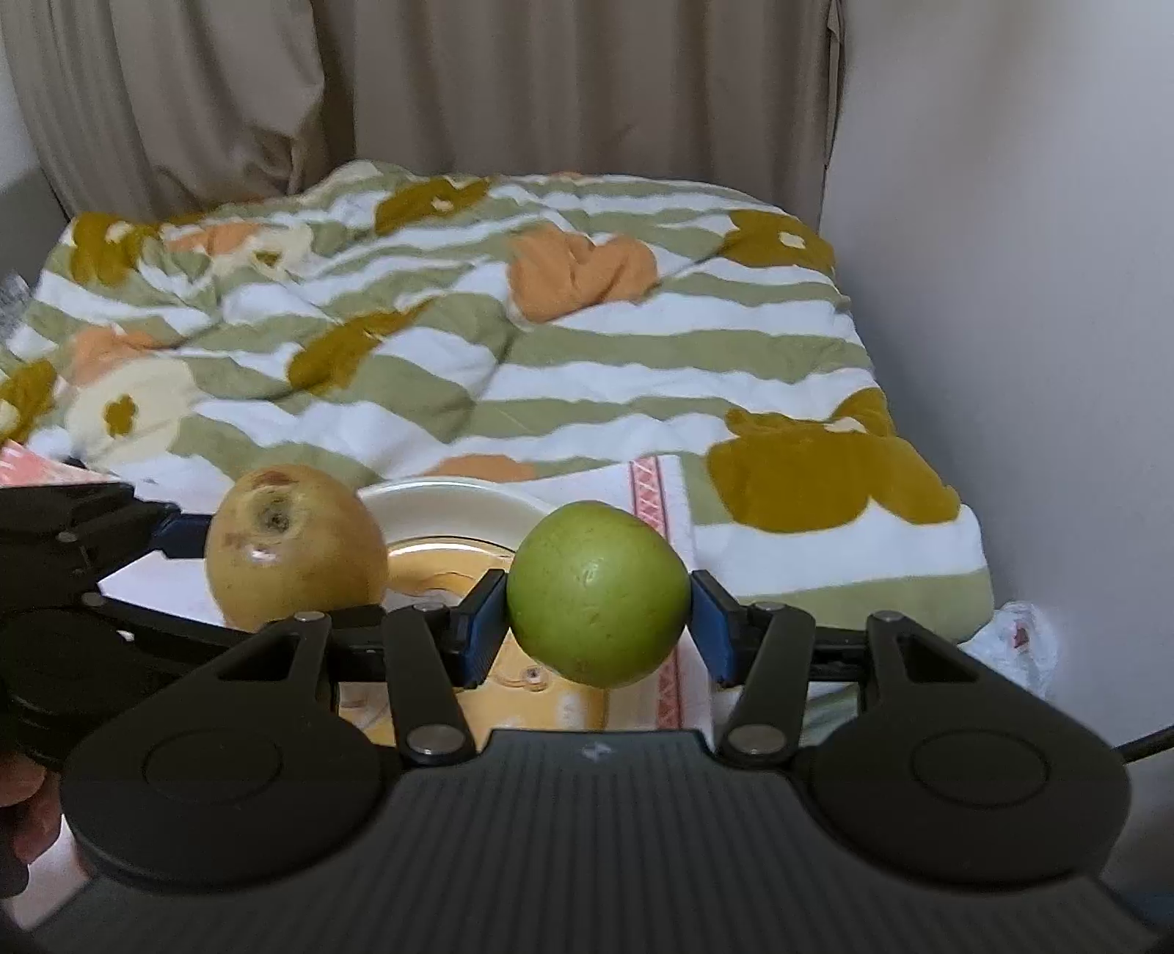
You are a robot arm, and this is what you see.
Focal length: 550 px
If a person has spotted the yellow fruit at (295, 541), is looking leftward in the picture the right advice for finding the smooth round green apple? no
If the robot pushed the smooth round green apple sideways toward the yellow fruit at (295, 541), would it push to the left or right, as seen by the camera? left
